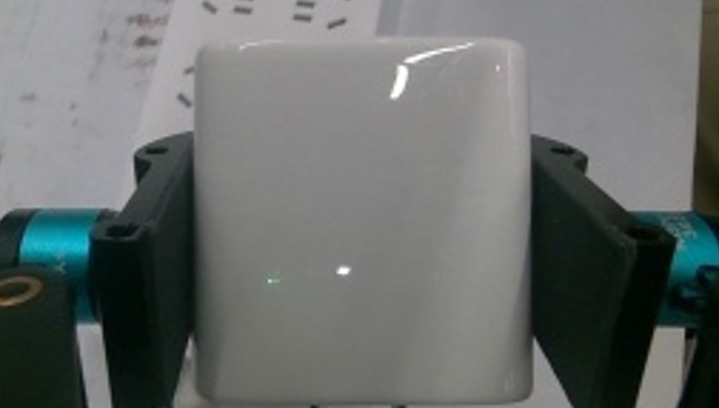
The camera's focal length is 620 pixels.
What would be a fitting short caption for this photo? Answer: Glossy object between gripper jaws
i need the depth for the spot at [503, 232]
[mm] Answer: About 90 mm.
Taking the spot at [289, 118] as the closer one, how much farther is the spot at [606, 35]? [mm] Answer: I'd say 187 mm.
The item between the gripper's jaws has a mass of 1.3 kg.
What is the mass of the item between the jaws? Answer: 1.3 kg
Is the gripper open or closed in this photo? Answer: The jaws are partly open, with an object between them.
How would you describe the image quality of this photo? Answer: The image is somewhat grainy and soft, with bright reflections on the shiny surface.
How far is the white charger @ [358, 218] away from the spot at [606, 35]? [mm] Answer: I get 227 mm.
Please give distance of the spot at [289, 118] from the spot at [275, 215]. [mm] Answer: My estimate is 14 mm.
